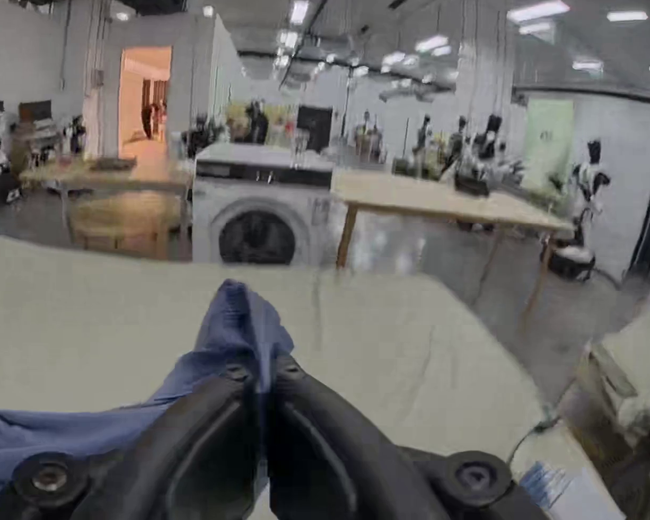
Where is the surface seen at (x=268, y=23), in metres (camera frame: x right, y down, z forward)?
(-1.061, -5.528, 5.513)

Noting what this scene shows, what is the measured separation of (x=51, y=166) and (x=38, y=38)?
4.763m

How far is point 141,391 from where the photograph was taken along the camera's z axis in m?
0.437

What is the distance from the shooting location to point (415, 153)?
606.5cm

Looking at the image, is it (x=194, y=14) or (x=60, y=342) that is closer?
(x=60, y=342)

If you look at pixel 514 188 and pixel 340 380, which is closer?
pixel 340 380

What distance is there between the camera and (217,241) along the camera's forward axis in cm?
125.6

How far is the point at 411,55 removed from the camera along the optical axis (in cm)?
639.4

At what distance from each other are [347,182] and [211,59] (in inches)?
198.02

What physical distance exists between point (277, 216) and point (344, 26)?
729.3 centimetres

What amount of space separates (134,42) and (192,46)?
1.246 m

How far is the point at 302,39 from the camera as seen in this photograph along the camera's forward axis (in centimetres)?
592.9

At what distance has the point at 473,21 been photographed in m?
4.580

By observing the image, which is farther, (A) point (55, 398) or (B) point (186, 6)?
(B) point (186, 6)

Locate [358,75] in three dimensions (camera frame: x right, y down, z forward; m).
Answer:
(1.021, -4.466, 6.539)

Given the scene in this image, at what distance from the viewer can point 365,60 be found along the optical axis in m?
6.456

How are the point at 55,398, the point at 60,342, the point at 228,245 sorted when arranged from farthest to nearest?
the point at 228,245, the point at 60,342, the point at 55,398

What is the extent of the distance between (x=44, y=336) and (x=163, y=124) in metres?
5.899

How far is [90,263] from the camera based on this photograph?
2.422ft

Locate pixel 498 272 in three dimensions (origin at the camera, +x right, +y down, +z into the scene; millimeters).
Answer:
(1743, 161, 2755)

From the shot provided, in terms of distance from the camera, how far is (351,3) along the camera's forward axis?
223.32 inches

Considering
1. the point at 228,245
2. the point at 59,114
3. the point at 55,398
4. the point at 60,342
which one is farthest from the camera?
the point at 59,114

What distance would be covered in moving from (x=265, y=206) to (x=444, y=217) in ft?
2.709
